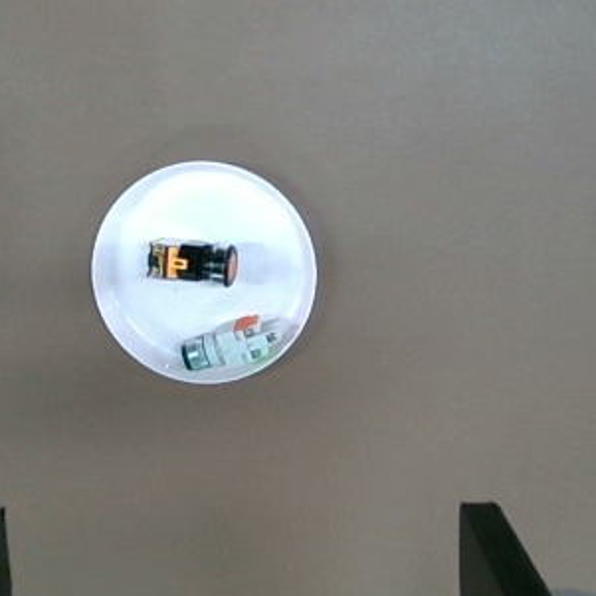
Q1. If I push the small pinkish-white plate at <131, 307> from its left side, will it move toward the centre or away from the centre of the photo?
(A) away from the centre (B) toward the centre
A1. B

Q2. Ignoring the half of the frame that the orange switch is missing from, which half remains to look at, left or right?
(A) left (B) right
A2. A

